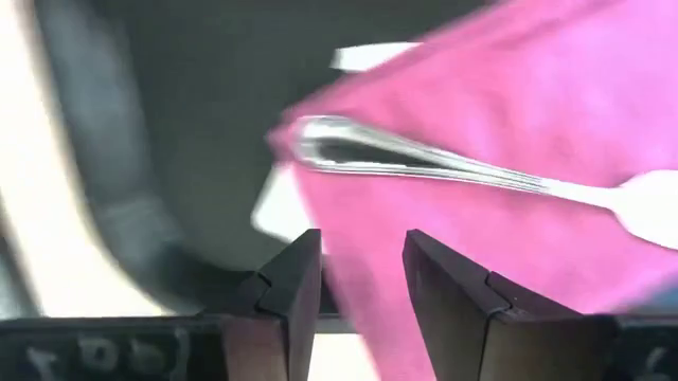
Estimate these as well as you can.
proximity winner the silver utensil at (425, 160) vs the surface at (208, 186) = The silver utensil at (425, 160)
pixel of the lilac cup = Can't see any lilac cup
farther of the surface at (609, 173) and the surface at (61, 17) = The surface at (61, 17)
